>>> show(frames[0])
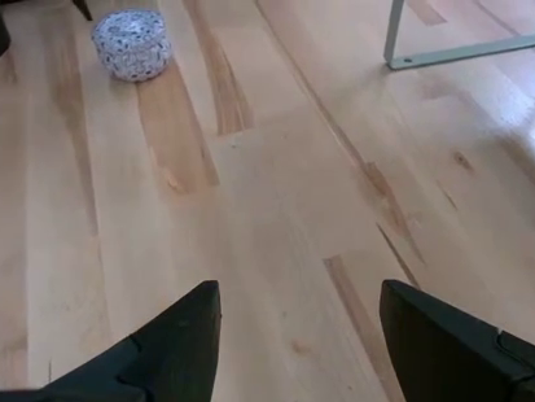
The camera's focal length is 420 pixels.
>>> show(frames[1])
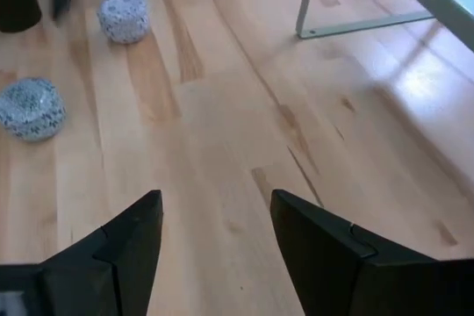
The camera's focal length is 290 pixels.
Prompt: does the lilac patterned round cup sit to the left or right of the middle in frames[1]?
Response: Left.

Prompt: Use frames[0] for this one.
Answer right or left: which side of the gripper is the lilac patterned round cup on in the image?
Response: Left.

